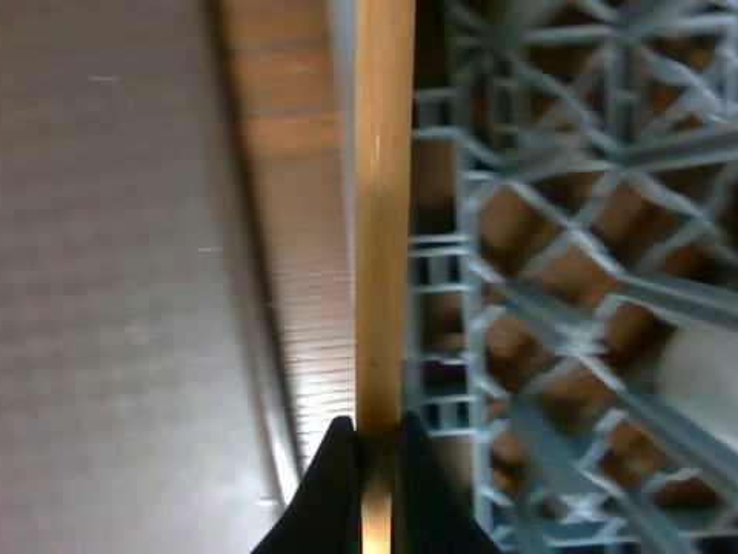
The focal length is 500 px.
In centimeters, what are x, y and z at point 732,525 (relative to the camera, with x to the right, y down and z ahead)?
(16.8, 11.5, 23.0)

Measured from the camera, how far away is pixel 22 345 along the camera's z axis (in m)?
0.237

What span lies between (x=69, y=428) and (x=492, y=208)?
0.749ft

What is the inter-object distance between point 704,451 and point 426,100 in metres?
0.167

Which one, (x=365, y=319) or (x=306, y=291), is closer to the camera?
(x=365, y=319)

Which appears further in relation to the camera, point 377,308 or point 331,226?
point 331,226

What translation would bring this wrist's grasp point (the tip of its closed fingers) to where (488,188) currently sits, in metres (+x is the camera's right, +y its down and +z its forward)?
(0.051, -0.072, 0.116)

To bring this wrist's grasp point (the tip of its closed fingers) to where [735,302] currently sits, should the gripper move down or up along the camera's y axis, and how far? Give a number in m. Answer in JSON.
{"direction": "up", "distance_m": 0.027}

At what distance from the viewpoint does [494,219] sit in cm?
22.0

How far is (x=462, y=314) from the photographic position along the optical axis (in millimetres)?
222

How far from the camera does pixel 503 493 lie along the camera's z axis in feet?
0.776

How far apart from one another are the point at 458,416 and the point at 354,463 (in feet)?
0.517

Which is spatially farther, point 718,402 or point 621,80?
point 621,80

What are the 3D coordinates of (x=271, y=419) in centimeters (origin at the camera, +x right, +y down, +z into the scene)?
(-4.7, 6.9, 24.1)

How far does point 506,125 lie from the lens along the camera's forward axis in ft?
0.692

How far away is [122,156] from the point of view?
225mm

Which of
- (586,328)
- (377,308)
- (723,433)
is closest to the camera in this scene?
(377,308)

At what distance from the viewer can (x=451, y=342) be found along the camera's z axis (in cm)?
22.6

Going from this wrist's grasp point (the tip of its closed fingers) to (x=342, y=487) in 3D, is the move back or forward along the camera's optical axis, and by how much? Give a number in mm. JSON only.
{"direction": "back", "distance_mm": 26}

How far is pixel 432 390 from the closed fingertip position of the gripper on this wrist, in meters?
0.139

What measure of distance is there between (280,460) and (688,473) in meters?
0.193

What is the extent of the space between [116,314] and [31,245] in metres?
0.050

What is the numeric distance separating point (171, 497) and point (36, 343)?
100mm

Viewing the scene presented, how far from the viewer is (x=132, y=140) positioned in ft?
0.733

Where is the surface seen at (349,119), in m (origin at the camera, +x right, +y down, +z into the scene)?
(-0.009, -0.070, 0.222)

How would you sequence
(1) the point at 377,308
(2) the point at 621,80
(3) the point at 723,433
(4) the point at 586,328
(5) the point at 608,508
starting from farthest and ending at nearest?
1. (5) the point at 608,508
2. (2) the point at 621,80
3. (3) the point at 723,433
4. (4) the point at 586,328
5. (1) the point at 377,308

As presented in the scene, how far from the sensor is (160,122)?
22.2 centimetres
